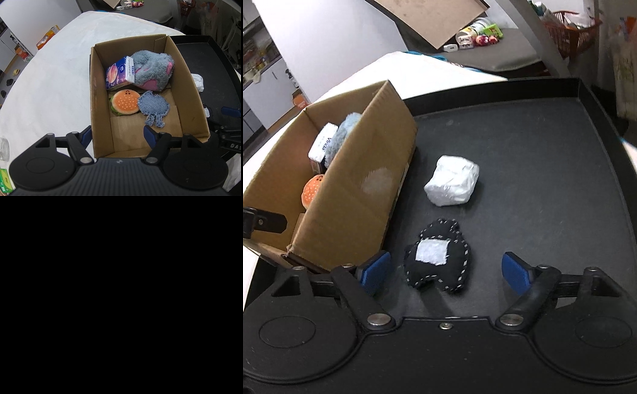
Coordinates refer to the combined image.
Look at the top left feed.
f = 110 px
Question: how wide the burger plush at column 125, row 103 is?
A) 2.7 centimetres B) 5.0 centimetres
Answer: B

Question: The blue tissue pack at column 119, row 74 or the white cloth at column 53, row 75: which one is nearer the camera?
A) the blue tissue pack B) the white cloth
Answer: A

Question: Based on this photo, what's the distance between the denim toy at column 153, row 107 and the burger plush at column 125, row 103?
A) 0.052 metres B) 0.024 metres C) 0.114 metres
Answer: A

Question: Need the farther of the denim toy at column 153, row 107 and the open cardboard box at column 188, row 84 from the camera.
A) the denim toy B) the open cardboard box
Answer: A

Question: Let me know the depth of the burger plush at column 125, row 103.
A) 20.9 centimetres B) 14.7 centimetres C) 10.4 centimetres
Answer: A

